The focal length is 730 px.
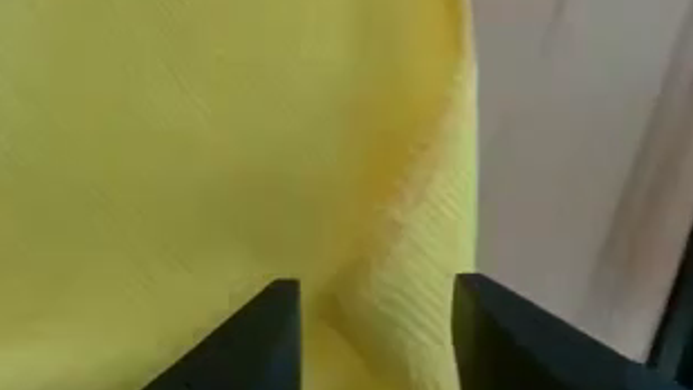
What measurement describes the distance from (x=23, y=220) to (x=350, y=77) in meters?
0.059

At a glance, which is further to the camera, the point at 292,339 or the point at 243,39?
the point at 243,39

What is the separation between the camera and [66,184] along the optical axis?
0.361 ft

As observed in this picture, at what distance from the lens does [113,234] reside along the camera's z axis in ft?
0.372

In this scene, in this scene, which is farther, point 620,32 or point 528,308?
point 620,32

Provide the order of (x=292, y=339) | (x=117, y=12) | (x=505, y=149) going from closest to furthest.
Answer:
1. (x=292, y=339)
2. (x=117, y=12)
3. (x=505, y=149)

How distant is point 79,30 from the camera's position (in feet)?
0.363

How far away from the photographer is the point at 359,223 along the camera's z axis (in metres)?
0.128

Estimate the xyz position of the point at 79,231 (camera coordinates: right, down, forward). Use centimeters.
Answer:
(-4.2, 0.6, 11.1)

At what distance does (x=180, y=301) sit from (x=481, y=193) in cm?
6.3

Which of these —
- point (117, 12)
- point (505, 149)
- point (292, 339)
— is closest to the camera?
point (292, 339)

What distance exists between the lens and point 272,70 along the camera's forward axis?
0.403 feet

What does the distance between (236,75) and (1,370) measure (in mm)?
59

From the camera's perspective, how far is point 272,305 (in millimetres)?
94

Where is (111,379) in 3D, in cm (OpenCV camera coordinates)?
(-3.7, 2.9, 11.1)

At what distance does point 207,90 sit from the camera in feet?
0.389

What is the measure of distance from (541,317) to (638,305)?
0.082 meters

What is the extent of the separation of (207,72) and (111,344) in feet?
0.152

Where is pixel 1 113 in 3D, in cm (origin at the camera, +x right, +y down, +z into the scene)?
(-5.2, -1.2, 10.6)

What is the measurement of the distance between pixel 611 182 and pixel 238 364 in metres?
0.109

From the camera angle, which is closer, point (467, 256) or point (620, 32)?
point (467, 256)

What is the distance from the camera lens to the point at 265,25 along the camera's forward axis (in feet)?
0.401

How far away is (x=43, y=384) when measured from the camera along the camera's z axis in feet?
0.349
